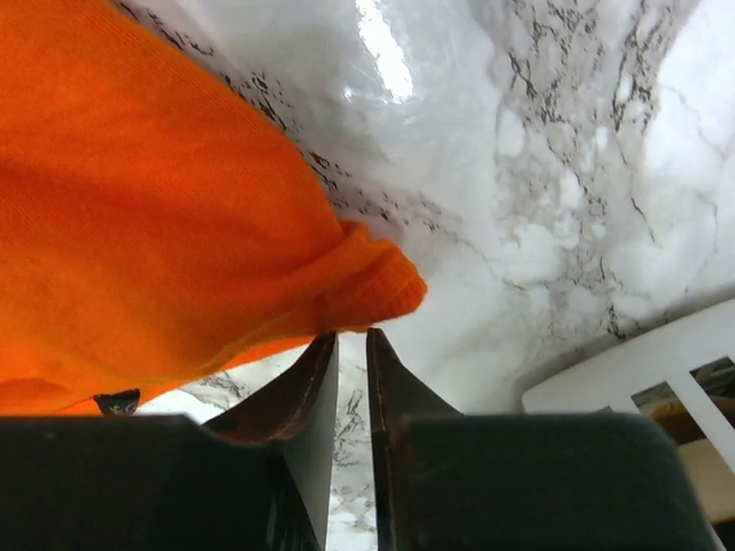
Q: Point column 261, row 471 and point column 207, row 220: which is further from the camera?
A: Point column 207, row 220.
Q: Depth to point column 286, row 533, please.
A: 6.9 cm.
Q: What's the front-to-back distance from point column 222, row 114 to point column 355, row 234, relative to the camera?
A: 2.5 cm.
Q: Need the closer of point column 443, row 271 and point column 567, row 370 to the camera.
A: Point column 443, row 271.
Q: Please compute the straight-line distance between point column 261, row 471 and point column 355, row 234.
A: 7.6 cm.
Q: What's the straight distance from point column 207, row 220 over to point column 222, row 114?
A: 2.6 cm.
